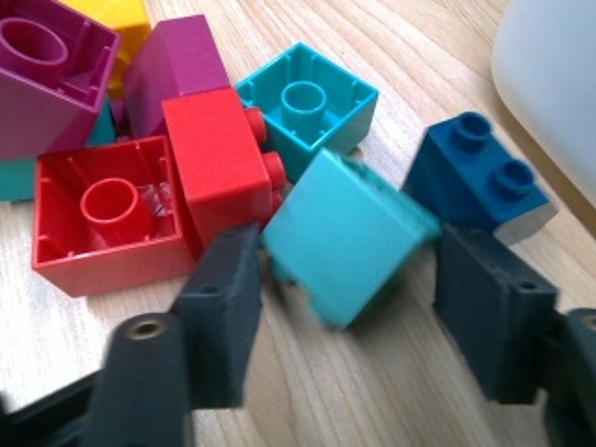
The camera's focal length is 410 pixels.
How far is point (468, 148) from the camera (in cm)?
9.0
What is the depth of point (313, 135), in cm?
12.4
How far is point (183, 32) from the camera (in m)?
0.10
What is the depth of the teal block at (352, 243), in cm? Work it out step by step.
Real size ≈ 2.7 cm
Opposite edges: (296, 187), (388, 279)
Size in the image = √((388 − 296)² + (279 − 187)²) = 130 px
Distance = focal length × real size ÷ size in the image = 410 × 2.7 ÷ 130 = 8.5 cm
